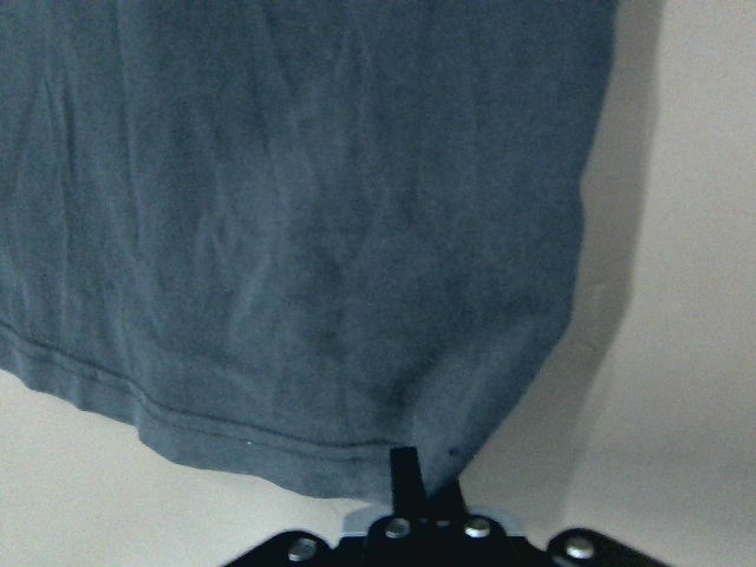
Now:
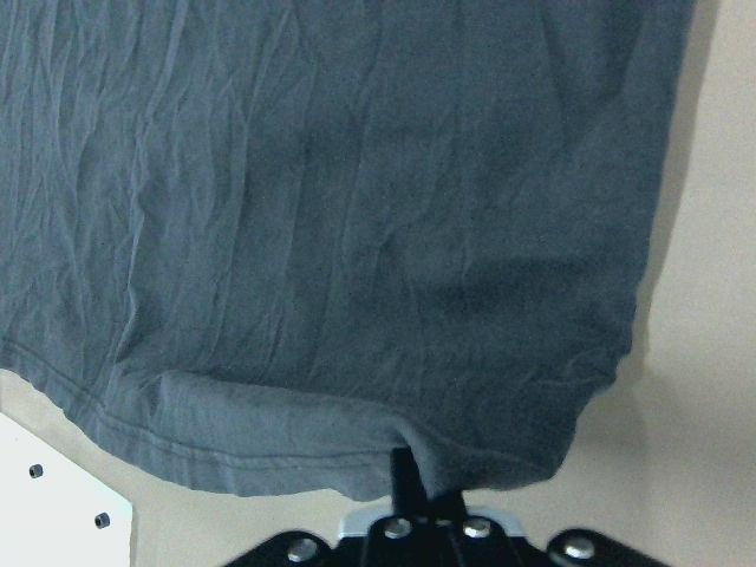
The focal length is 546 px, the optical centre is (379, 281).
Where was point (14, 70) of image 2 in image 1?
out of view
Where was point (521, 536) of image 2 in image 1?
on the gripper
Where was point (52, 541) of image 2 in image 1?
out of view
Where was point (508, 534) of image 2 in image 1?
on the gripper
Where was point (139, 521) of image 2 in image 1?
out of view
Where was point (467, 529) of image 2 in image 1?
on the gripper
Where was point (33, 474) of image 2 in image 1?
out of view
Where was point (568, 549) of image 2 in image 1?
on the gripper
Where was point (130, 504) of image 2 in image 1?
out of view
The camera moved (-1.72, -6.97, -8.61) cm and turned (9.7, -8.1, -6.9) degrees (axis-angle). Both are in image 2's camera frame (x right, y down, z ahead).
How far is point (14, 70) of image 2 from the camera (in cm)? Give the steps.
In image 1: out of view, so can't triangulate
Estimated depth ≈ 40.1 cm
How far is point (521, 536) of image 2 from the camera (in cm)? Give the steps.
In image 1: it moves with the camera, so can't triangulate
Estimated depth ≈ 10.9 cm
